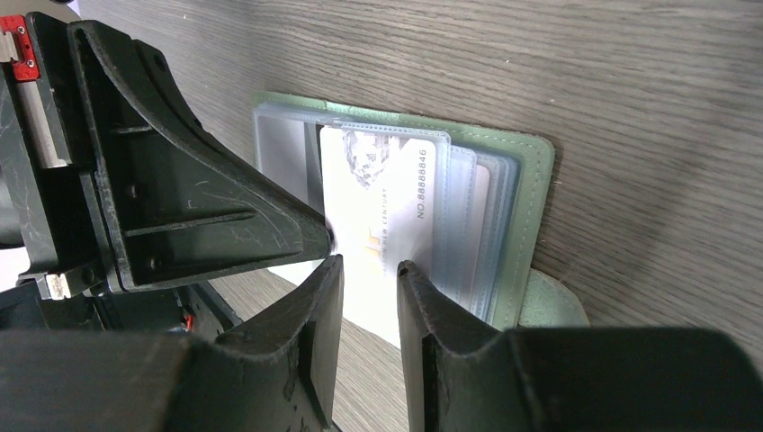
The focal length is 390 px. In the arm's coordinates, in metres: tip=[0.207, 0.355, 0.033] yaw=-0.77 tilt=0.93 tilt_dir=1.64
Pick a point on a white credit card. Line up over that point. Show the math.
White credit card: pixel (377, 168)
Where the gripper would land: (390, 259)
Error right in the picture ≈ -0.005 m
Error up in the picture ≈ 0.037 m
Picture right, in the arm's axes = (cos(yaw), sin(yaw)) = (cos(-0.77), sin(-0.77)) = (0.718, -0.696)
Picture up, in the arm's axes = (-sin(yaw), cos(yaw)) = (0.696, 0.718)
Move = error right × picture right + error up × picture up = -0.005 × (0.718, -0.696) + 0.037 × (0.696, 0.718) = (0.022, 0.030) m
Target = tip + move = (0.207, 0.355) + (0.022, 0.030) = (0.229, 0.385) m
Length of the move = √(0.022² + 0.030²) = 0.037 m
Lined up before moving (within 0.02 m)? 0.037 ≥ 0.02, so no
